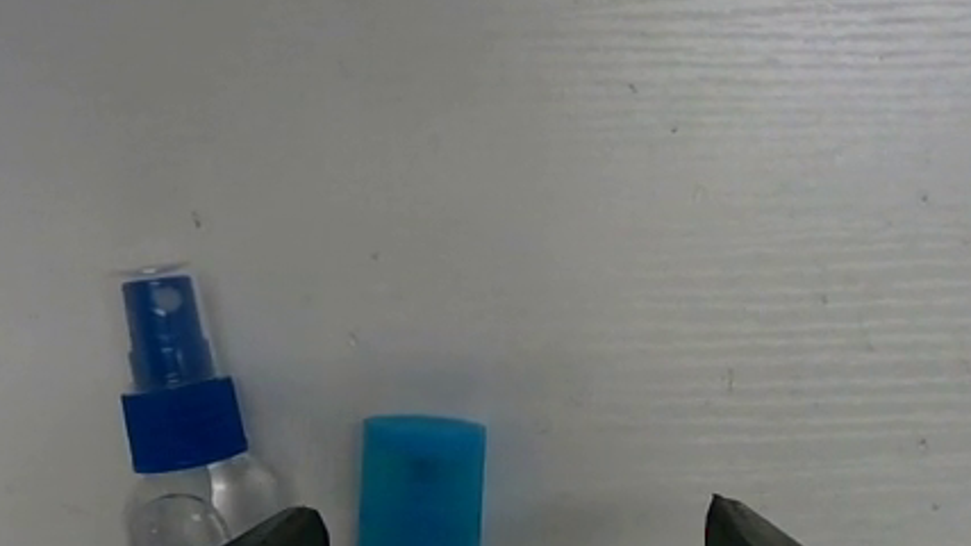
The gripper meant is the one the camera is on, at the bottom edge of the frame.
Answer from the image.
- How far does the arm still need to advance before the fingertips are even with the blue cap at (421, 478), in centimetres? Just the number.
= 2.8
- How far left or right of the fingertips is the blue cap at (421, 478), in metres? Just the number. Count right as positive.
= -0.021
